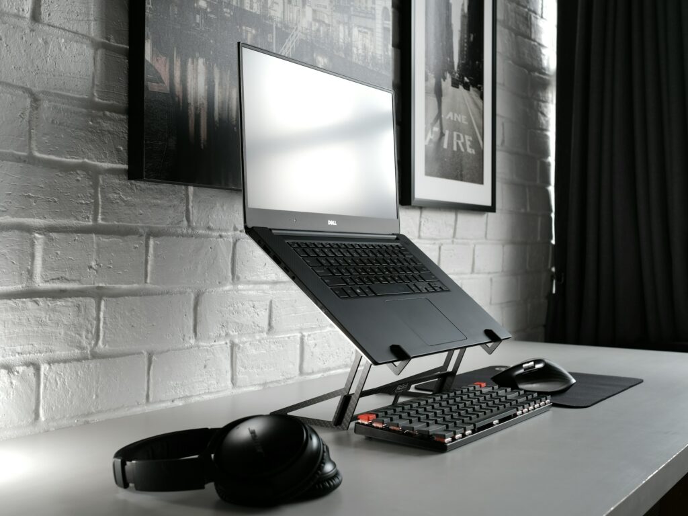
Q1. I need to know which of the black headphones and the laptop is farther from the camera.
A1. The laptop, by depth.

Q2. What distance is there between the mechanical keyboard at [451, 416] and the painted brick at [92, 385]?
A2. Estimated: 0.43 m.

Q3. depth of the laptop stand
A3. I'd estimate 1.29 m.

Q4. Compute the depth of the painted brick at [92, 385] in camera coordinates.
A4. The painted brick at [92, 385] sits about 1.25 m away.

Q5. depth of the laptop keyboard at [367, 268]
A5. Around 1.31 m.

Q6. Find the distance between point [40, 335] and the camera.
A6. I'd say 1.20 m.

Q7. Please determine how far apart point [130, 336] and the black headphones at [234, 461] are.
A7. It comes to 0.40 m.

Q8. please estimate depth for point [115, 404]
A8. It's about 1.28 m away.

